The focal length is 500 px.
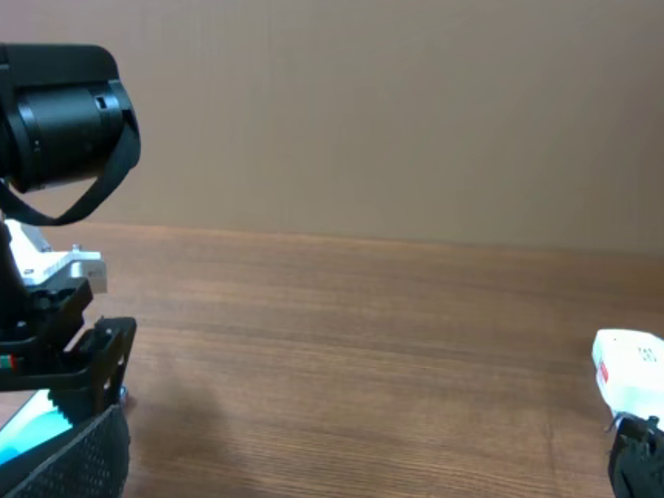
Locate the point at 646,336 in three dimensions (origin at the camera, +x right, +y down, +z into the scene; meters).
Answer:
(0.218, 0.061, 0.330)

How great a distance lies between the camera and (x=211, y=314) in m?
0.49

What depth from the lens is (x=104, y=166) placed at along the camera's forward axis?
0.891 feet

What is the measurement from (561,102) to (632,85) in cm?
7.3

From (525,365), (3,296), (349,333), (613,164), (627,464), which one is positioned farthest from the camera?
(613,164)

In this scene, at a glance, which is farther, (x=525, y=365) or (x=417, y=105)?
(x=417, y=105)

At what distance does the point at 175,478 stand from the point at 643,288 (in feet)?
1.57

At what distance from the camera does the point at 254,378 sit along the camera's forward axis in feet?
1.32

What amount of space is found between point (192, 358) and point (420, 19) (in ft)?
1.34

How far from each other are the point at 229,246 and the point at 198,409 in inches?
11.38

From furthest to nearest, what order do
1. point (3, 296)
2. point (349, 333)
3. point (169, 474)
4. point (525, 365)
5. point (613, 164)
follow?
point (613, 164)
point (349, 333)
point (525, 365)
point (169, 474)
point (3, 296)

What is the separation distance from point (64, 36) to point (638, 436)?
719 millimetres

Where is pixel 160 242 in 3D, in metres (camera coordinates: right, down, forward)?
(-0.217, -0.009, 0.657)

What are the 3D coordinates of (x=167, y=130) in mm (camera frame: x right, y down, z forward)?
(-204, -148, 649)

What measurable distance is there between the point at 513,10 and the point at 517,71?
0.202 feet

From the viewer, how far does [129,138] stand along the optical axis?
0.27m

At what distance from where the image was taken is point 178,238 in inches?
26.23

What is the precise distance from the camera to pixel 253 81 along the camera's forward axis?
1.960 feet

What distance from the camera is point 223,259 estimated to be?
60.3 centimetres

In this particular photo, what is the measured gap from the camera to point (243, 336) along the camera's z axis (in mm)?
456

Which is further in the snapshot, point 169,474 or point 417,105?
point 417,105

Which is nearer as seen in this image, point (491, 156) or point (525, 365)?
point (525, 365)

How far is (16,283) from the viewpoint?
0.26 meters
